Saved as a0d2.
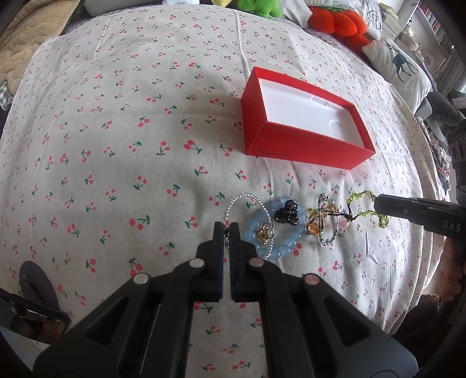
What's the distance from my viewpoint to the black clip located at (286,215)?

16.5 centimeters

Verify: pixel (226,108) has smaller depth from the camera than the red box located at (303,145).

no

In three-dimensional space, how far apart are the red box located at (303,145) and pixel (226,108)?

10.2 centimeters

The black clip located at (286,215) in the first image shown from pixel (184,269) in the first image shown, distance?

12.2 centimeters

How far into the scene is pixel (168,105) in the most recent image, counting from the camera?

19.1 centimeters

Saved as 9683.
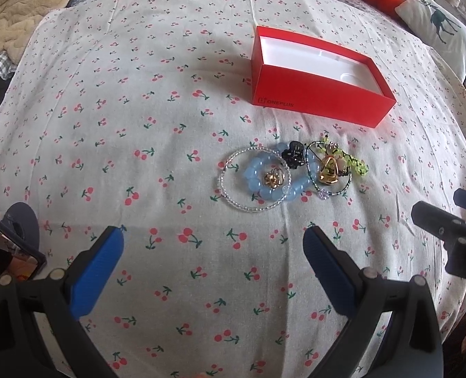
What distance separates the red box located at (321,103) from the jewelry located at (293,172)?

9.1 centimeters

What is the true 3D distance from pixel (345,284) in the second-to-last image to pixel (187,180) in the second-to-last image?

21.7 centimeters

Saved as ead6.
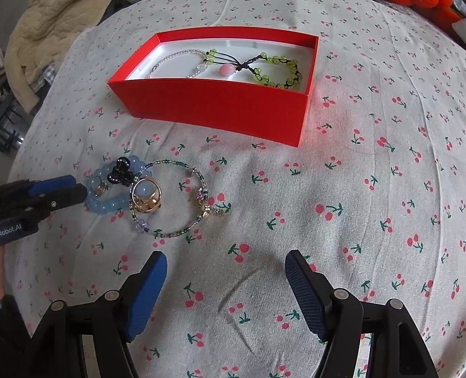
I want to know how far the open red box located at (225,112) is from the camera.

14.9 centimeters

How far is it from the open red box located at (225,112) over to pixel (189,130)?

4.5 centimeters

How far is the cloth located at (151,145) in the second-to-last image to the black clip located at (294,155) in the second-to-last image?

13.5 centimeters

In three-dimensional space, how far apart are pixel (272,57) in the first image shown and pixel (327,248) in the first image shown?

34.4 centimeters

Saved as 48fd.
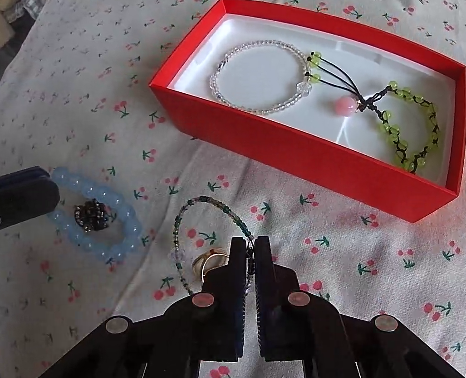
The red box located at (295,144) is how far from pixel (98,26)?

32.5 centimeters

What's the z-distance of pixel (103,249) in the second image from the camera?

8.1 centimeters

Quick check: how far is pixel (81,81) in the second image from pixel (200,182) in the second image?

23.6 centimeters

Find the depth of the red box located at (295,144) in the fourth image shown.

13.4 centimeters

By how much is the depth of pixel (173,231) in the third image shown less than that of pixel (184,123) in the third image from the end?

5.4 centimeters

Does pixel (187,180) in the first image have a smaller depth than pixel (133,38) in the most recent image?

yes

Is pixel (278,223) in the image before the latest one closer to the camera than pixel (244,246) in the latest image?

no

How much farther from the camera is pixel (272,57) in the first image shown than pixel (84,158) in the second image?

10.5 centimeters

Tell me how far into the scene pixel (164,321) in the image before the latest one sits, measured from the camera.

11.2 centimeters

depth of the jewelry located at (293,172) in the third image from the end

19.6 centimeters

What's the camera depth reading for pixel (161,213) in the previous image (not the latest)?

15.2 centimeters

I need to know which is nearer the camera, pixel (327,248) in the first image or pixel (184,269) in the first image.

pixel (184,269) in the first image

